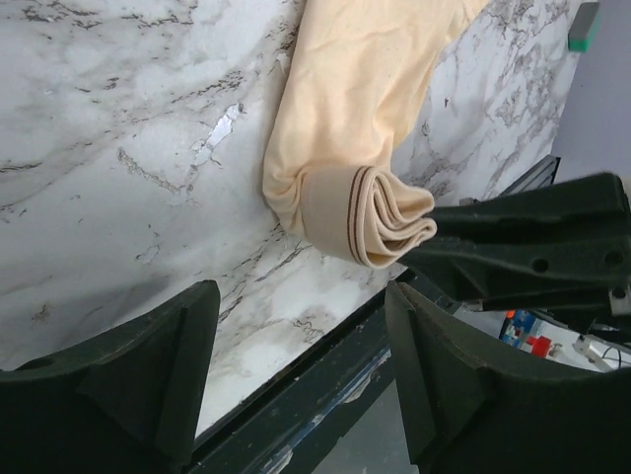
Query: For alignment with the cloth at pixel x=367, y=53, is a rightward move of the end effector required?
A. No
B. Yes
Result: B
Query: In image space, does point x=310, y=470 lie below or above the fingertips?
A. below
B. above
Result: A
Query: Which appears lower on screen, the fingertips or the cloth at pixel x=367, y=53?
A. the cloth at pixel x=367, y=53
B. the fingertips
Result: B
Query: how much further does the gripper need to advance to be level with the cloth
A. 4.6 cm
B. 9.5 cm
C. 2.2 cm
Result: B
